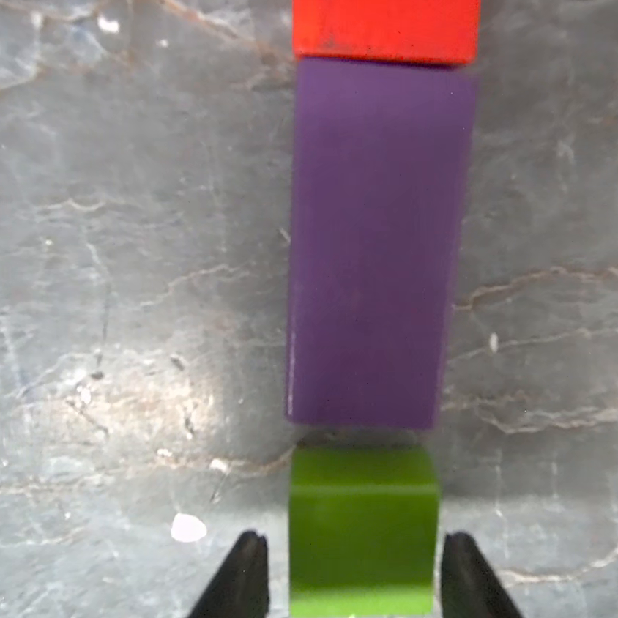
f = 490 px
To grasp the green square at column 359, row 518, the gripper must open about three centimetres.
